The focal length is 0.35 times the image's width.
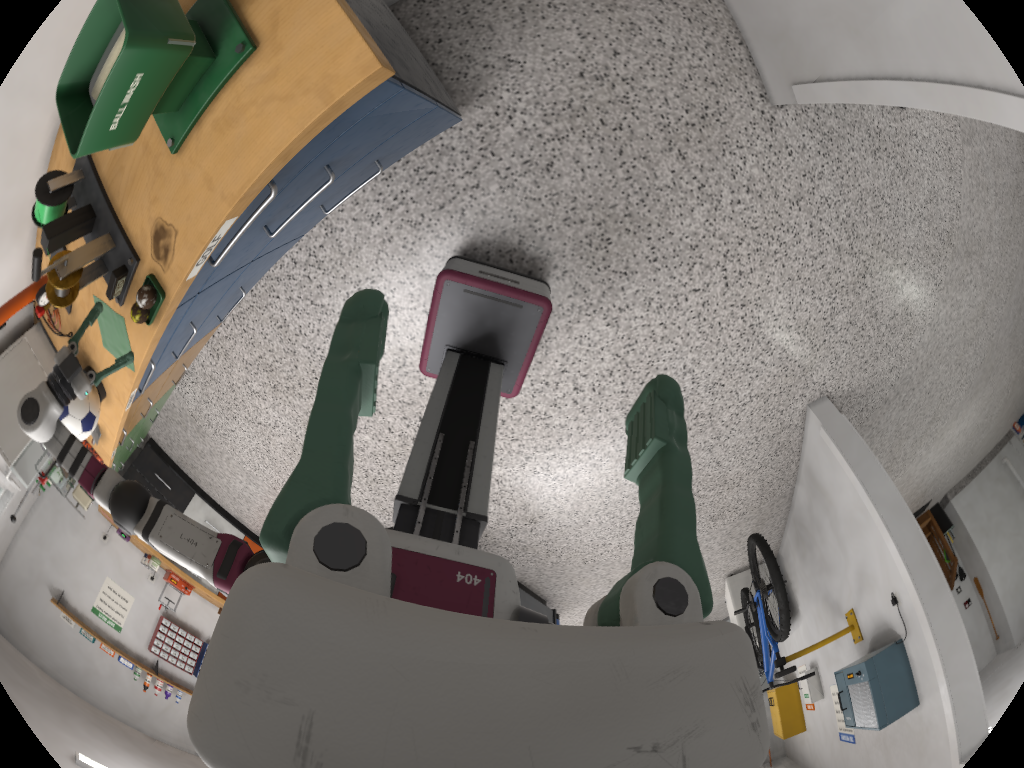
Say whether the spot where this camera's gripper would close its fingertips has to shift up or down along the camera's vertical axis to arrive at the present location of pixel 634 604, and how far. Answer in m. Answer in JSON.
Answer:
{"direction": "down", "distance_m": 0.051}

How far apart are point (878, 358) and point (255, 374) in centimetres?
368.4

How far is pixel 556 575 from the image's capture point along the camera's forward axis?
9.012 ft

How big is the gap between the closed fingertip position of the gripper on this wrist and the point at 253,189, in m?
0.466

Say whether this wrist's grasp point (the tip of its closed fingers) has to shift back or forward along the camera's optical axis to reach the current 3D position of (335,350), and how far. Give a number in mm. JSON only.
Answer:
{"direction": "back", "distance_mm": 41}

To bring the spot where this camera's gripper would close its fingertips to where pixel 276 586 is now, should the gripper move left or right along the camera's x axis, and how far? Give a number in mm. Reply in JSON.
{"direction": "left", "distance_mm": 31}

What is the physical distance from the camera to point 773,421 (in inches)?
65.58

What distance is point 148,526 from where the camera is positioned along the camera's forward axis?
11.31 inches

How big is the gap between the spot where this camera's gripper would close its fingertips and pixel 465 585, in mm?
420

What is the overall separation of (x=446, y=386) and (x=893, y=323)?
8.149 feet

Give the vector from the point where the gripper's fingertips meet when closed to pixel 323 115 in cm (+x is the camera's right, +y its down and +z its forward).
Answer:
(-21.5, -29.4, 14.7)

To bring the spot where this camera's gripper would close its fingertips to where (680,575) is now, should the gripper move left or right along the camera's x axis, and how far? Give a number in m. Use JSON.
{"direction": "right", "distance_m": 0.034}

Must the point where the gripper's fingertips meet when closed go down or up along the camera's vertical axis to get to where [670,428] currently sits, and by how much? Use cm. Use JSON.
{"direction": "down", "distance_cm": 2.3}

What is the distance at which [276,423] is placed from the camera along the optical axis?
6.012ft

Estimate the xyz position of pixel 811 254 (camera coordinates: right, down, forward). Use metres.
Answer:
(1.322, -0.571, 1.110)

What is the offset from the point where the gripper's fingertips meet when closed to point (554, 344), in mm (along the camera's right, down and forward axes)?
(173, -155, 1326)

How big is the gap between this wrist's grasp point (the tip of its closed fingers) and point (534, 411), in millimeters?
1549

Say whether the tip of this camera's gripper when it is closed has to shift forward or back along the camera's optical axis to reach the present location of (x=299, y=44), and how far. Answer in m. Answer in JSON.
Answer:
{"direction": "forward", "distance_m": 0.082}

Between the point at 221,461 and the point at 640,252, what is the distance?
3.165 metres

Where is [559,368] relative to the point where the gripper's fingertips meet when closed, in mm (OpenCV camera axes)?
(203, -58, 1394)
